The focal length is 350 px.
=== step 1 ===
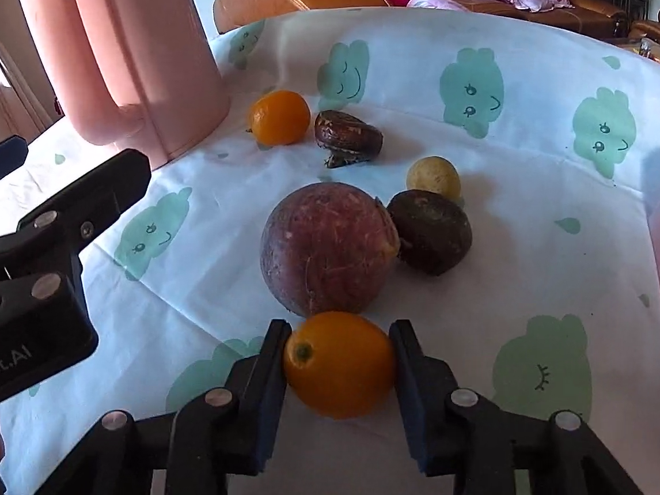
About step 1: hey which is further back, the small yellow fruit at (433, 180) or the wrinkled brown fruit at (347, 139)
the wrinkled brown fruit
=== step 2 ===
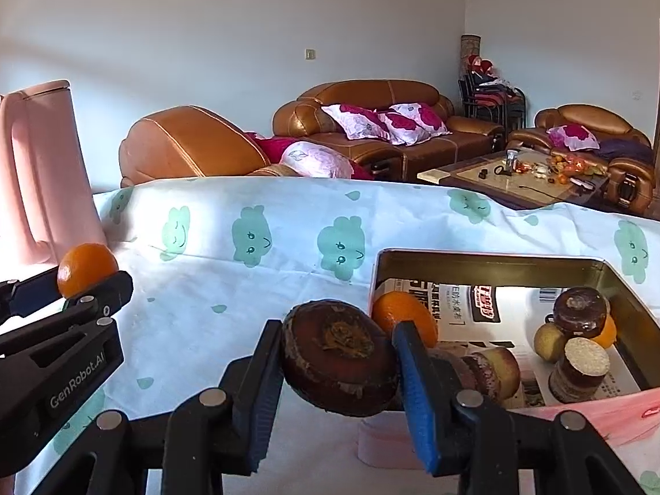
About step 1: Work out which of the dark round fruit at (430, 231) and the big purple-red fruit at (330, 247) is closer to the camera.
the big purple-red fruit
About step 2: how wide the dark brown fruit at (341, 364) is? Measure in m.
0.035 meters
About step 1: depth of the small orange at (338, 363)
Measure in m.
0.093 meters
